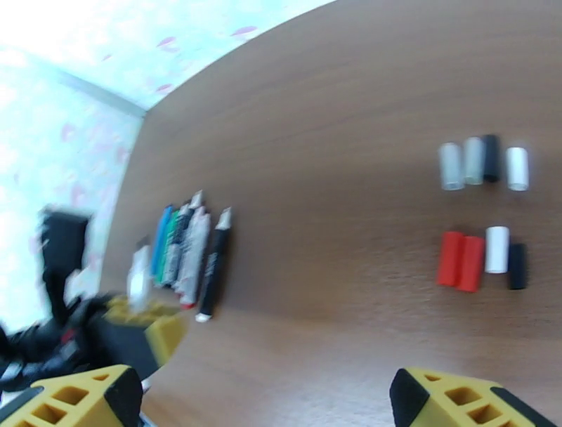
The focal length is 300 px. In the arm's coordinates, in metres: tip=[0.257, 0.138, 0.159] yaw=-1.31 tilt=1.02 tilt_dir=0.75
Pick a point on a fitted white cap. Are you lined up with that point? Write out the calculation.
Fitted white cap: at (449, 152)
Going straight down, the gripper lands at: (397, 355)
Offset right in the image ≈ 0.074 m
Offset up in the image ≈ 0.146 m
Image right, in the arm's axes = (cos(yaw), sin(yaw)) = (cos(-1.31), sin(-1.31)) = (0.258, -0.966)
Image up, in the arm's axes = (-sin(yaw), cos(yaw)) = (0.966, 0.258)
Move = offset right × image right + offset up × image up = 0.074 × (0.258, -0.966) + 0.146 × (0.966, 0.258) = (0.160, -0.034) m
Goal = tip + move = (0.257, 0.138) + (0.160, -0.034) = (0.417, 0.104) m
Distance to move = √(0.160² + (-0.034)²) = 0.164 m
Lined up (within 0.02 m)? 0.164 ≥ 0.02, so no
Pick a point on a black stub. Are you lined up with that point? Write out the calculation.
Black stub: at (490, 140)
Going straight down, the gripper lands at: (397, 355)
Offset right in the image ≈ 0.114 m
Offset up in the image ≈ 0.144 m
Image right, in the arm's axes = (cos(yaw), sin(yaw)) = (cos(-1.31), sin(-1.31)) = (0.258, -0.966)
Image up, in the arm's axes = (-sin(yaw), cos(yaw)) = (0.966, 0.258)
Move = offset right × image right + offset up × image up = 0.114 × (0.258, -0.966) + 0.144 × (0.966, 0.258) = (0.169, -0.073) m
Goal = tip + move = (0.257, 0.138) + (0.169, -0.073) = (0.426, 0.065) m
Distance to move = √(0.169² + (-0.073)²) = 0.184 m
Lined up (within 0.02 m)? 0.184 ≥ 0.02, so no
